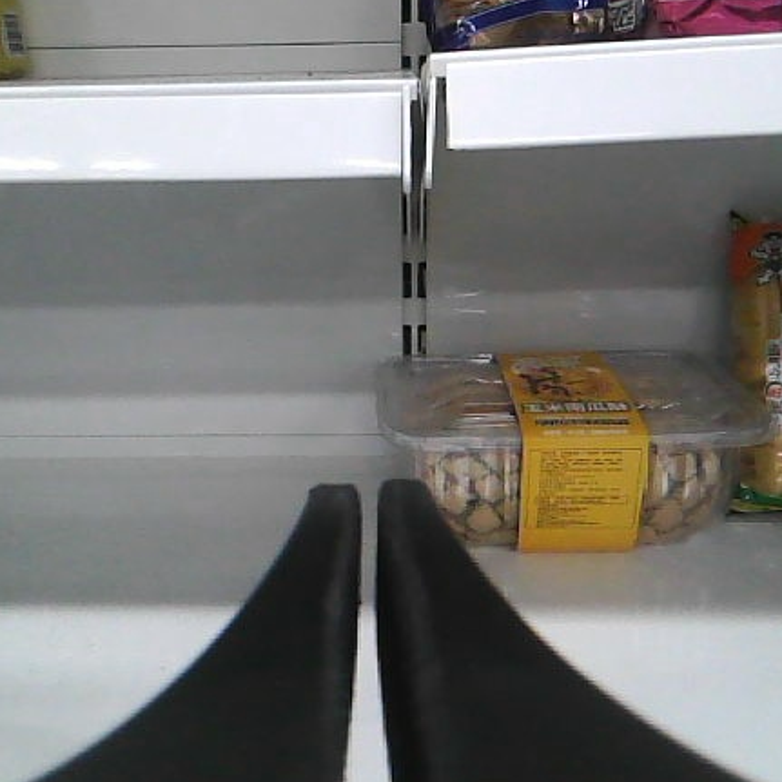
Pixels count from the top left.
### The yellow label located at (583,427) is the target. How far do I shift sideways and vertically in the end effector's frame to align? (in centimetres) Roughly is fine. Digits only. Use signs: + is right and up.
14, -18

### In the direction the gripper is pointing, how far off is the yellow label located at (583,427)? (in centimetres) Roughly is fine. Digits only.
37

